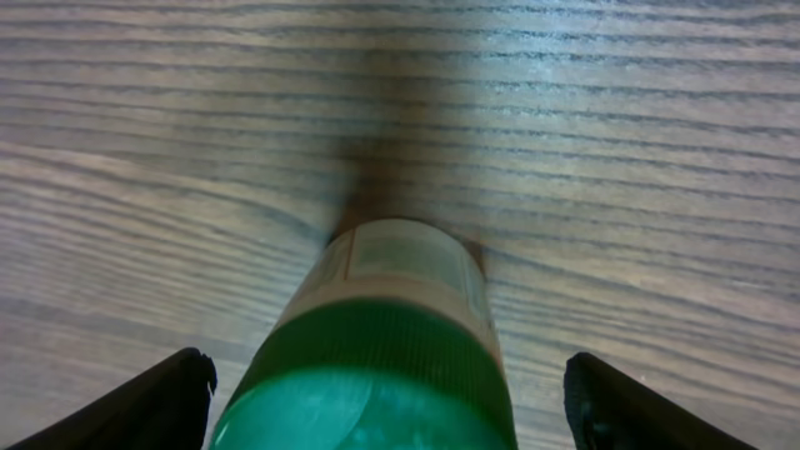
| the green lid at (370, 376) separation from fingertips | 27 mm. |
